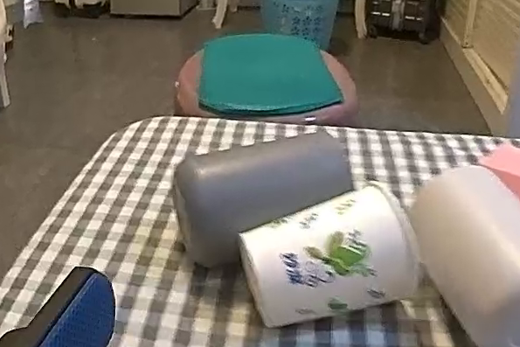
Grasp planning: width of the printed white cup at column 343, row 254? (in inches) 2.3 inches or so.
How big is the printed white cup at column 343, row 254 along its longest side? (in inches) It comes to about 3.4 inches.
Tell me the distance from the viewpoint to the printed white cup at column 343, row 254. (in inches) It's roughly 10.3 inches from the lens.
